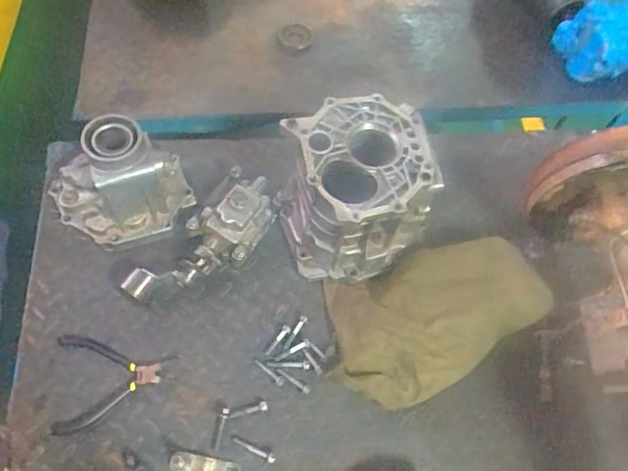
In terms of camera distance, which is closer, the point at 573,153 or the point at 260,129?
the point at 573,153

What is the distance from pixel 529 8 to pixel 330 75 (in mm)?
393

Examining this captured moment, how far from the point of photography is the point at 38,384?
60.3cm

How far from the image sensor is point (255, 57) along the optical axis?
841 mm

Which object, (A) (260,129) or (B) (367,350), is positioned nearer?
(B) (367,350)

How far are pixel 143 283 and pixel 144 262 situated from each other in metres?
0.07

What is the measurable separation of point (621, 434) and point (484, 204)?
0.36 meters

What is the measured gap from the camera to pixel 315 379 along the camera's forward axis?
0.63m

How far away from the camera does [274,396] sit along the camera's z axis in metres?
0.63

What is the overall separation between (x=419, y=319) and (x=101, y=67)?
0.66 m

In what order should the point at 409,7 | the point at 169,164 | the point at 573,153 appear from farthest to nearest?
the point at 409,7 → the point at 169,164 → the point at 573,153

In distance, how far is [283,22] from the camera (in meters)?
0.90

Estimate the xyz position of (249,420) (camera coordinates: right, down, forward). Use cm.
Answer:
(-8.2, 23.4, 61.4)

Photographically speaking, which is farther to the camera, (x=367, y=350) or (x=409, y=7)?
(x=409, y=7)

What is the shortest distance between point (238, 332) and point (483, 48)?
0.65 metres

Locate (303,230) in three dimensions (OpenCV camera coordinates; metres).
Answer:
(-0.015, -0.007, 0.669)

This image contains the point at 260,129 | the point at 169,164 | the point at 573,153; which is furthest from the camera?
the point at 260,129

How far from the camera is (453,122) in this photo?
84.6cm

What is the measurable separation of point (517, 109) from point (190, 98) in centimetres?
56.6

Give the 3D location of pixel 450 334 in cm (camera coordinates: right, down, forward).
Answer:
(17.5, 12.7, 62.0)

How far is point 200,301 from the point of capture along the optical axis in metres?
0.67

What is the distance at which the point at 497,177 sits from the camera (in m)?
0.79

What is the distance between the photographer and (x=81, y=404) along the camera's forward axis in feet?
1.97
